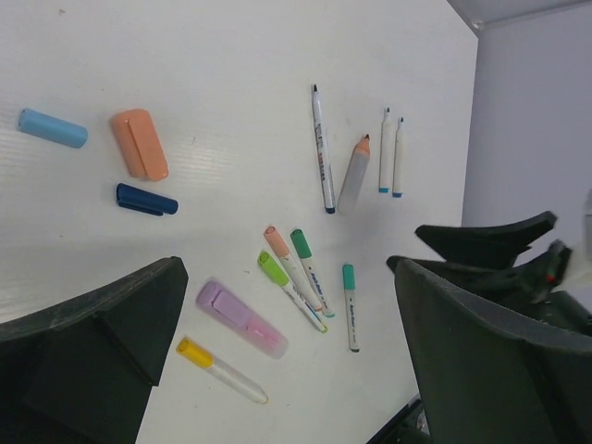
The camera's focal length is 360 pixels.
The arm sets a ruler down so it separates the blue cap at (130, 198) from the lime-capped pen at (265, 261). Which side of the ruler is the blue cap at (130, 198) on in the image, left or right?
left
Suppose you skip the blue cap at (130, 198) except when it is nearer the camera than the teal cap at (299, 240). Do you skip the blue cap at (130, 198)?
no
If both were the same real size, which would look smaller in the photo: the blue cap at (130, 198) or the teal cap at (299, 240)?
the teal cap
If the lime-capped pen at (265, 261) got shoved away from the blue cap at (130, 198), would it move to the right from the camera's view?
yes
